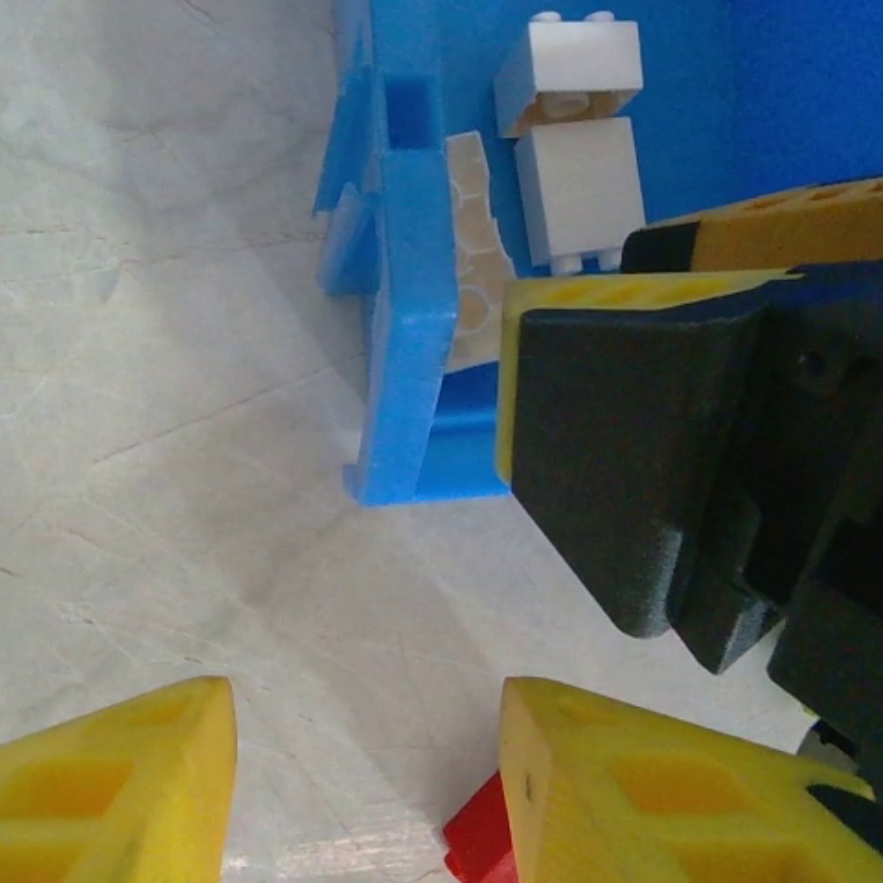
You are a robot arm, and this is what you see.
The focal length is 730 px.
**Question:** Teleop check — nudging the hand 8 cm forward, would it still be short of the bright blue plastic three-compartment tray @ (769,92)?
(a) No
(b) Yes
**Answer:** b

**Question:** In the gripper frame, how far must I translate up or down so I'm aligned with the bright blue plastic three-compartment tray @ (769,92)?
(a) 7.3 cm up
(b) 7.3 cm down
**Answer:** a

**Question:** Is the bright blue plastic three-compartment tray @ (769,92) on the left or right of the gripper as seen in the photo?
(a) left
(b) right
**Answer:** b

